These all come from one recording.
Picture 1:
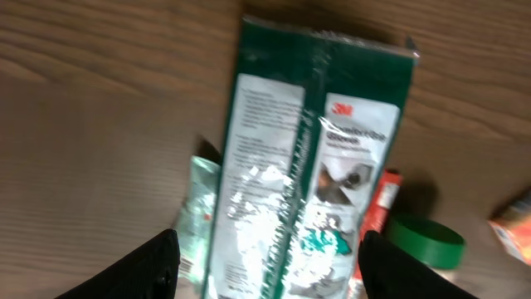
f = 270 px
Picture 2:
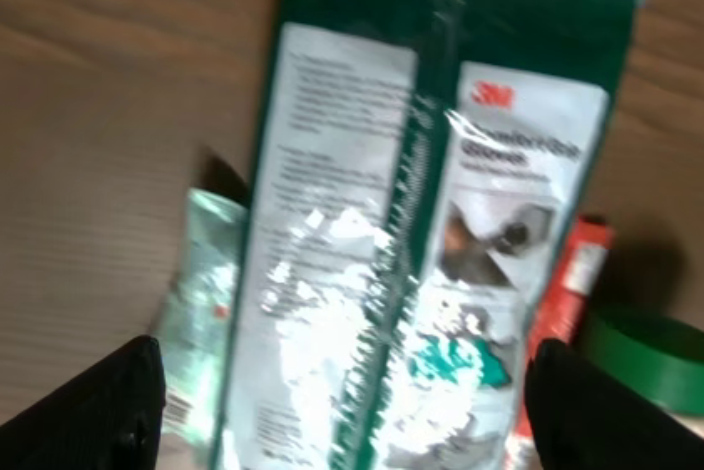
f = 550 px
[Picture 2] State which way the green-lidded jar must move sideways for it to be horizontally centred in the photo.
Left.

